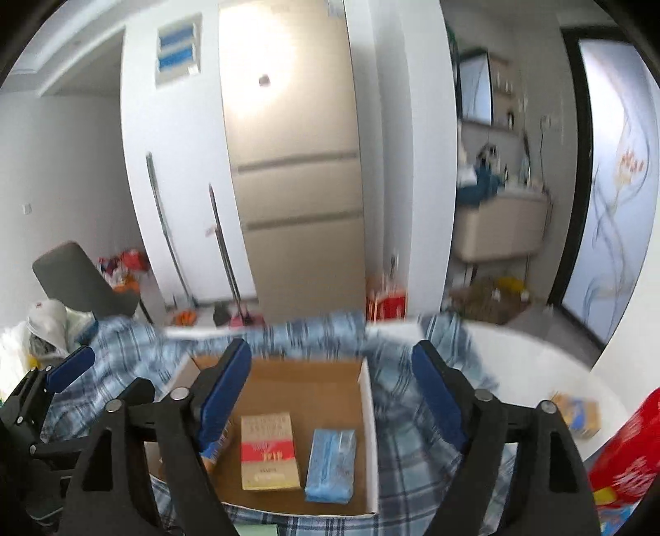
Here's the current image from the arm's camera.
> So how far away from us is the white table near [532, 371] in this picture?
around 264 mm
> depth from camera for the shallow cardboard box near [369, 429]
around 210 mm
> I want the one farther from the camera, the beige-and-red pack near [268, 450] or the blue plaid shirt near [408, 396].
the blue plaid shirt
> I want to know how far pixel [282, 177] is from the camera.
around 929 mm
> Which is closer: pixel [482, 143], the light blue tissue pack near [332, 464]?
the light blue tissue pack near [332, 464]
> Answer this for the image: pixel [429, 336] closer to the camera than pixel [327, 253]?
yep
